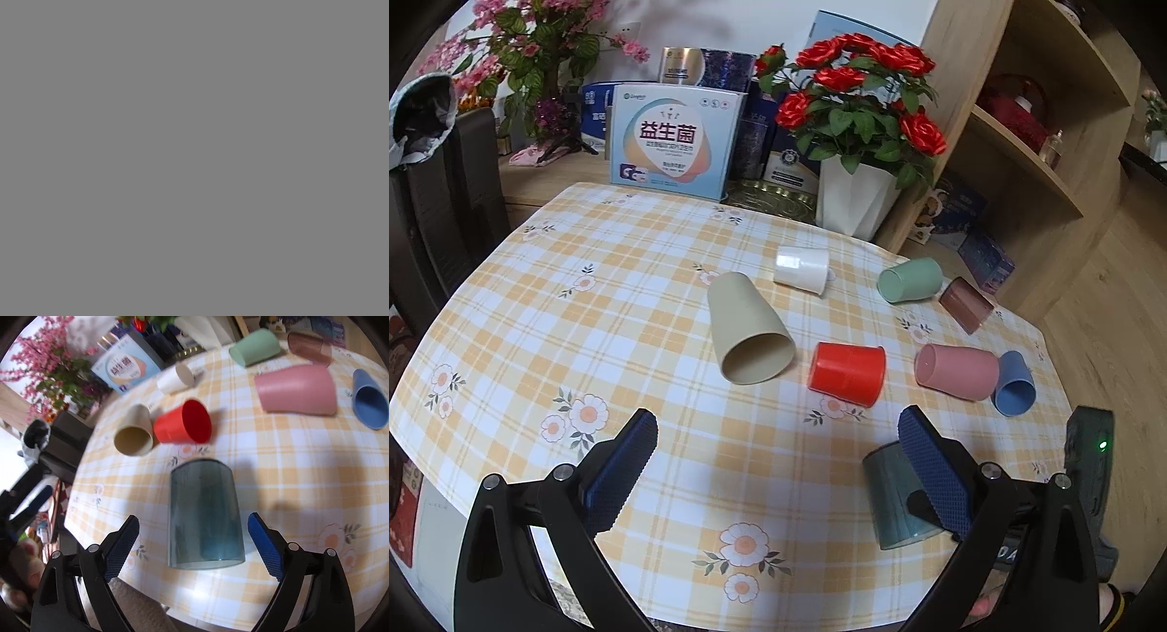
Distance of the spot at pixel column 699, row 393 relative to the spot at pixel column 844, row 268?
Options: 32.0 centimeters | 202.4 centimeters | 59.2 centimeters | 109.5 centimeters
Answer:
32.0 centimeters
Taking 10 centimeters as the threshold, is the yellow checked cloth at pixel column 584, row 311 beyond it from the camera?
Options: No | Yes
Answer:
Yes
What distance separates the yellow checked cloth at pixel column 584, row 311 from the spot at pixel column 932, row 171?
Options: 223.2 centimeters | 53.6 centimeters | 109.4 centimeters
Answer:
53.6 centimeters
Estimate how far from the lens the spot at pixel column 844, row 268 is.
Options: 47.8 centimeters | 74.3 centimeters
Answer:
47.8 centimeters
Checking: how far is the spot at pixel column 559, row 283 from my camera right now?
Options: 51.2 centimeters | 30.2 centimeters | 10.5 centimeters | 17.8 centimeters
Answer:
30.2 centimeters
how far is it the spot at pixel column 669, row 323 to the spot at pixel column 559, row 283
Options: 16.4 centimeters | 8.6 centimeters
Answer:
16.4 centimeters
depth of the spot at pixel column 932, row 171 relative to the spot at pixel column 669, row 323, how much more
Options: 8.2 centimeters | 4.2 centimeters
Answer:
8.2 centimeters
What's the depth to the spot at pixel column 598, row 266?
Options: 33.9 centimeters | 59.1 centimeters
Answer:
33.9 centimeters
